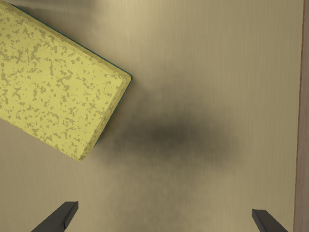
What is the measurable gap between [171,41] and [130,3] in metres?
0.032

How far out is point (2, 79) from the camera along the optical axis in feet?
0.438

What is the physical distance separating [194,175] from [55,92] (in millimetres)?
102

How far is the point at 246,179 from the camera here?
6.62 inches

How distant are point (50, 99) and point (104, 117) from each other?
0.030 meters

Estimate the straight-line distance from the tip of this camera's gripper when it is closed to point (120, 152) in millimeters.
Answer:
48

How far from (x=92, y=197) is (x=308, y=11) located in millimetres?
895

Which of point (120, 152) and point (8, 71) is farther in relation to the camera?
point (120, 152)

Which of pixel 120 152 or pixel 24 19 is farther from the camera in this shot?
pixel 120 152

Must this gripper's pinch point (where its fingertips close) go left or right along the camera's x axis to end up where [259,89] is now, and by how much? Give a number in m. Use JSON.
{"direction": "right", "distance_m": 0.059}

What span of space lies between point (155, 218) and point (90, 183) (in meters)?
0.052

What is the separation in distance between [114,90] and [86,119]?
0.074 ft

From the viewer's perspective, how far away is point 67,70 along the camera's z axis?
131mm

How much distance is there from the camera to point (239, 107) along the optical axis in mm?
158

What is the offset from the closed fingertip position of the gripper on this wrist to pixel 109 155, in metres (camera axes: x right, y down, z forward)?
(-0.036, -0.024, 0.030)

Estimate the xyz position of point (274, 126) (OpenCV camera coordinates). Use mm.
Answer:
(76, 7, 160)

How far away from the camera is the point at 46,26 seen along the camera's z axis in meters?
0.140

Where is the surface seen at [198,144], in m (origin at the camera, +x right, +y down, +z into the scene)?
(0.029, 0.019, 0.165)

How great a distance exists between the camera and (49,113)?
0.136 m

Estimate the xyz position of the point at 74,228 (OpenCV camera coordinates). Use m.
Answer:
(-0.058, 0.082, 0.183)

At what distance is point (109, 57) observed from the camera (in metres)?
0.155

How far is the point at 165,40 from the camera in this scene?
0.497ft

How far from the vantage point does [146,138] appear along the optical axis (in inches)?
6.51

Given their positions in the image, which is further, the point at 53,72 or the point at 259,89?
the point at 259,89
